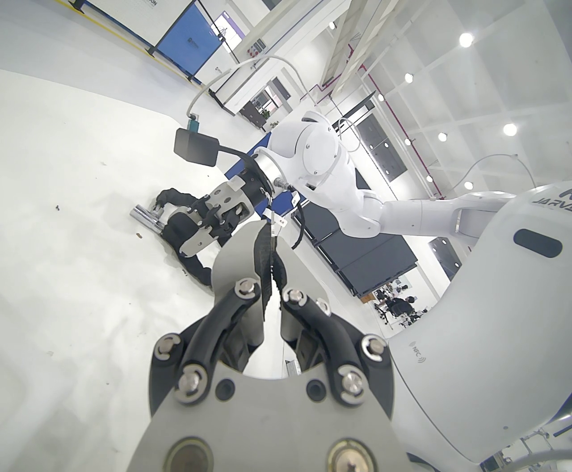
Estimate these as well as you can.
> hey which is further back, the spot at (376, 182) or the spot at (186, 286)
the spot at (376, 182)
> Could you check which is nearer to the camera, the spot at (445, 99) or the spot at (367, 60)?
the spot at (445, 99)
> Would the spot at (251, 318) be farther from the viewpoint than the spot at (106, 29)?
no
> Can you tell how far the spot at (94, 196) is from the camera, in meters?
0.27 metres
